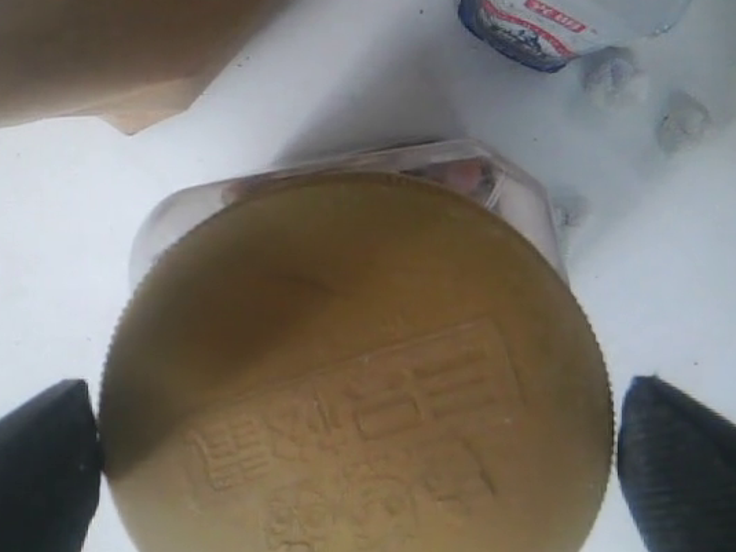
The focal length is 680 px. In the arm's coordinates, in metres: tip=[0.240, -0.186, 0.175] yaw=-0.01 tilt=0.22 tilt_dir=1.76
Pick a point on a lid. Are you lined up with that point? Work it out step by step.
Lid: at (355, 413)
Going straight down, the gripper lands at: (360, 426)
Error right in the image: about -0.001 m
Error up in the image: about 0.006 m
Image right, in the arm's axes = (cos(yaw), sin(yaw)) = (cos(-0.01), sin(-0.01)) = (1.000, -0.010)
Image up, in the arm's axes = (-sin(yaw), cos(yaw)) = (0.010, 1.000)
Move = error right * image right + error up * image up = -0.001 * (1.000, -0.010) + 0.006 * (0.010, 1.000) = (-0.001, 0.006) m
Goal = tip + move = (0.240, -0.186) + (-0.001, 0.006) = (0.239, -0.180) m
Distance to move = sqrt((-0.001)^2 + 0.006^2) = 0.006 m
Lined up (within 0.02 m)? 0.006 < 0.02, so yes
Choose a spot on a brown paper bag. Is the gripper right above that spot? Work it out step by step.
Brown paper bag: at (30, 32)
Going straight down, the gripper lands at: (360, 426)
Error right in the image: about -0.066 m
Error up in the image: about 0.071 m
Image right, in the arm's axes = (cos(yaw), sin(yaw)) = (cos(-0.01), sin(-0.01)) = (1.000, -0.010)
Image up, in the arm's axes = (-sin(yaw), cos(yaw)) = (0.010, 1.000)
Move = error right * image right + error up * image up = -0.066 * (1.000, -0.010) + 0.071 * (0.010, 1.000) = (-0.065, 0.072) m
Goal = tip + move = (0.240, -0.186) + (-0.065, 0.072) = (0.175, -0.114) m
Distance to move = sqrt((-0.065)^2 + 0.072^2) = 0.097 m
Lined up (within 0.02 m)? 0.097 >= 0.02, so no
